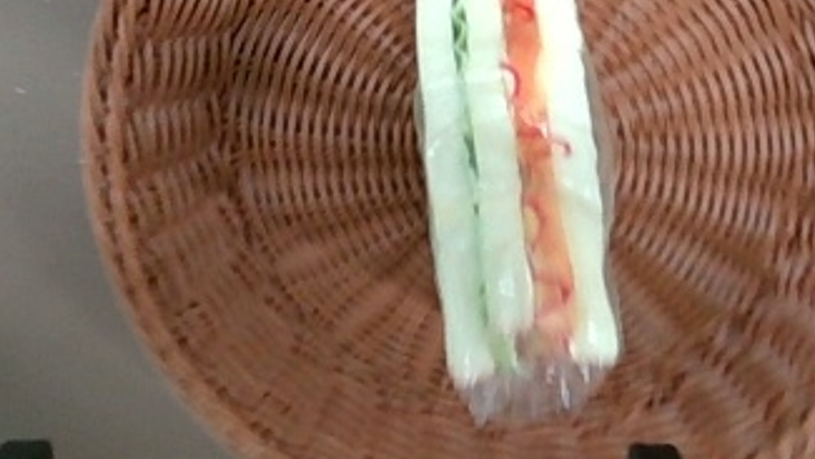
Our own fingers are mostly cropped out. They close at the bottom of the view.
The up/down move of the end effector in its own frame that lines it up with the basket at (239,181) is 0.1 inches up.
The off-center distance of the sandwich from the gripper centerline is 1.6 inches right.
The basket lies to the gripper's left.
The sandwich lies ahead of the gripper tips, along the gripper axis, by 4.5 inches.
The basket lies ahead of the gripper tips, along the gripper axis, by 8.5 inches.
